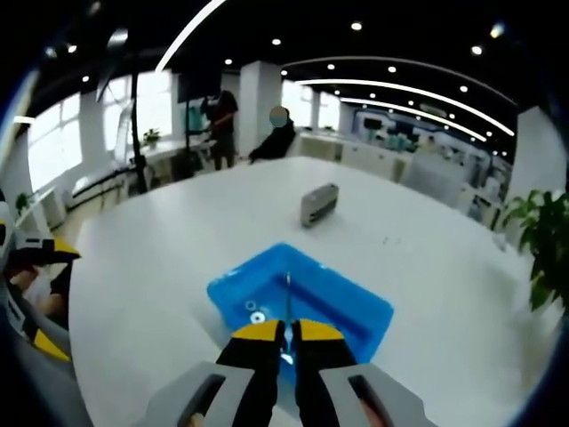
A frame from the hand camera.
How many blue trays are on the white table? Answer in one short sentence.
There is one blue tray on the table.

For pixel [319, 138] and pixel [303, 85], which is farther from the camera? Reply in plain English.
Given pixel [319, 138] and pixel [303, 85], the farther one from the lens is pixel [303, 85].

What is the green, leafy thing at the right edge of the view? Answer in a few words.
A leafy plant

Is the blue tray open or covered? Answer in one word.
Open

the depth at pixel [420, 263]? Reply in plain English.
Pixel [420, 263] sits 12.1 inches from the camera.

Checking: how far is the blue container at pixel [342, 298] from my camera right now? Reply in plain English.
Along the camera's viewing axis, the blue container at pixel [342, 298] is 8.2 inches out.

Pixel [312, 182] — depth? Reply in plain English.
The z-distance from the camera to pixel [312, 182] is 25.9 inches.

